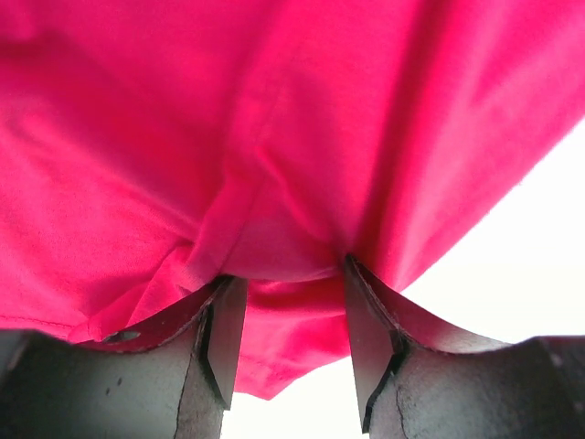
The point at (x=190, y=390) is at a depth of 7 cm.
Checking the point at (x=307, y=406) against the point at (x=63, y=219), the farther from the camera turns out to be the point at (x=307, y=406).
Of the pair the point at (x=497, y=240) and the point at (x=310, y=82), the one farther out is the point at (x=497, y=240).
From the camera's viewpoint, the farther of the point at (x=277, y=17) and the point at (x=305, y=305) is the point at (x=305, y=305).
